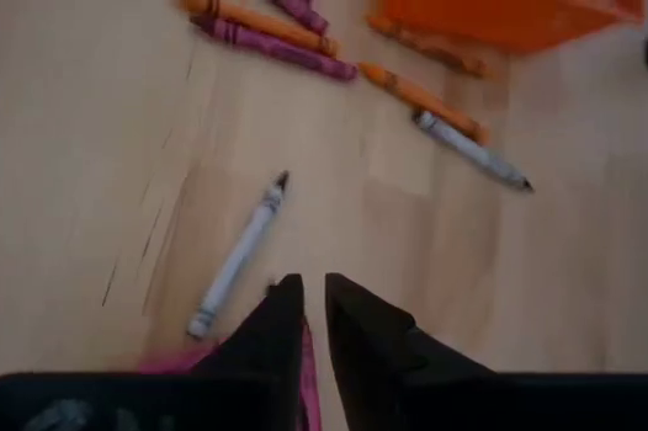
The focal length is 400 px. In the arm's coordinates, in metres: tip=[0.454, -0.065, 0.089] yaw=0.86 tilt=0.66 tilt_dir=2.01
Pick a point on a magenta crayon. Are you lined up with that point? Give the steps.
Magenta crayon: pixel (232, 32)
Where the gripper would land if lowered straight down: (250, 308)
Gap right in the image ≈ -0.015 m
Gap up in the image ≈ 0.139 m
Image right, in the arm's axes = (cos(yaw), sin(yaw)) = (cos(0.86), sin(0.86)) = (0.652, 0.758)
Image up, in the arm's axes = (-sin(yaw), cos(yaw)) = (-0.758, 0.652)
Move = gap right × image right + gap up × image up = -0.015 × (0.652, 0.758) + 0.139 × (-0.758, 0.652) = (-0.115, 0.079) m
Goal = tip + move = (0.454, -0.065) + (-0.115, 0.079) = (0.339, 0.014) m
Distance to move = √((-0.115)² + 0.079²) = 0.140 m
Lined up (within 0.02 m)? 0.140 ≥ 0.02, so no
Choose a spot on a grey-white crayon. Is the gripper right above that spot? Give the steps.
Grey-white crayon: pixel (264, 213)
Where the gripper would land if lowered straight down: (250, 308)
Gap right in the image ≈ 0.006 m
Gap up in the image ≈ 0.046 m
Image right, in the arm's axes = (cos(yaw), sin(yaw)) = (cos(0.86), sin(0.86)) = (0.652, 0.758)
Image up, in the arm's axes = (-sin(yaw), cos(yaw)) = (-0.758, 0.652)
Move = gap right × image right + gap up × image up = 0.006 × (0.652, 0.758) + 0.046 × (-0.758, 0.652) = (-0.031, 0.035) m
Goal = tip + move = (0.454, -0.065) + (-0.031, 0.035) = (0.423, -0.030) m
Distance to move = √((-0.031)² + 0.035²) = 0.047 m
Lined up (within 0.02 m)? 0.047 ≥ 0.02, so no
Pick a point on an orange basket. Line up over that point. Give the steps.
Orange basket: pixel (524, 26)
Where the gripper would land if lowered straight down: (250, 308)
Gap right in the image ≈ 0.156 m
Gap up in the image ≈ 0.164 m
Image right, in the arm's axes = (cos(yaw), sin(yaw)) = (cos(0.86), sin(0.86)) = (0.652, 0.758)
Image up, in the arm's axes = (-sin(yaw), cos(yaw)) = (-0.758, 0.652)
Move = gap right × image right + gap up × image up = 0.156 × (0.652, 0.758) + 0.164 × (-0.758, 0.652) = (-0.023, 0.225) m
Goal = tip + move = (0.454, -0.065) + (-0.023, 0.225) = (0.431, 0.160) m
Distance to move = √((-0.023)² + 0.225²) = 0.226 m
Lined up already (within 0.02 m)? 0.226 ≥ 0.02, so no
